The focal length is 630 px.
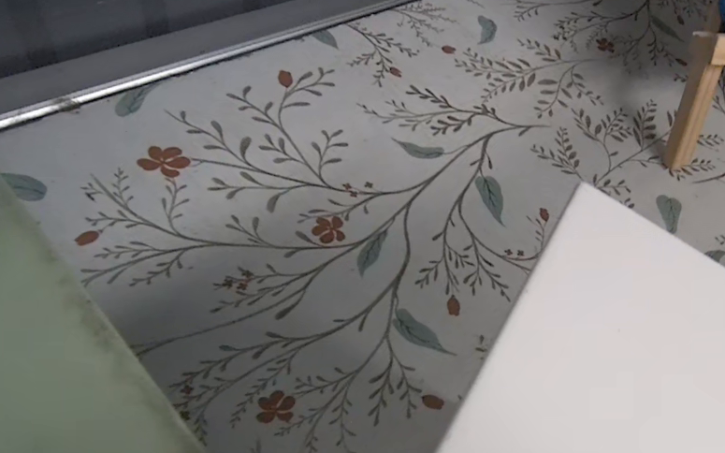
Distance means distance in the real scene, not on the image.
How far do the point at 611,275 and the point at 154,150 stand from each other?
0.248 metres

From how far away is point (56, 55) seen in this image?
39.5 cm

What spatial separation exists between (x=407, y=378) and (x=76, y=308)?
135mm

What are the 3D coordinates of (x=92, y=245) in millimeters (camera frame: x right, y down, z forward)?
(-103, 11, 309)

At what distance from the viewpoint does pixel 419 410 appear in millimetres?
275

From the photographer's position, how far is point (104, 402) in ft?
0.566

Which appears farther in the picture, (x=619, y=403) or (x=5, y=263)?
(x=5, y=263)

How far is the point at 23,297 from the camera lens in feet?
0.619

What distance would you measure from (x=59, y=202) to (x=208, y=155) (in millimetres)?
61

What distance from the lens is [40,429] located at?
16.8cm

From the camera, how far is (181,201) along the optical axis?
327 millimetres

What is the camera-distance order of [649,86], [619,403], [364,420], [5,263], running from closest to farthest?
[619,403]
[5,263]
[364,420]
[649,86]

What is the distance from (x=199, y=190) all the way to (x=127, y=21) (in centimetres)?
11.6

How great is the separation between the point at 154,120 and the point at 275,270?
9.2 centimetres

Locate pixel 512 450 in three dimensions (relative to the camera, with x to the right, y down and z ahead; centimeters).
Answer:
(2.8, 4.0, 11.6)

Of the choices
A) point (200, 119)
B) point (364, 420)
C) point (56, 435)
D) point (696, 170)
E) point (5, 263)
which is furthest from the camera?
point (696, 170)

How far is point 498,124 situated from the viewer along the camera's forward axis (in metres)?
0.387

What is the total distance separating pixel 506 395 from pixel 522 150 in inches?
10.76

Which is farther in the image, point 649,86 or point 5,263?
point 649,86

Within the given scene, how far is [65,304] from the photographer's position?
188mm

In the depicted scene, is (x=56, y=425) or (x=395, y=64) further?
(x=395, y=64)

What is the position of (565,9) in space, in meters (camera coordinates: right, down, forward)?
(0.147, -0.147, 0.466)

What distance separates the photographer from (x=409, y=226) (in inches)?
13.14
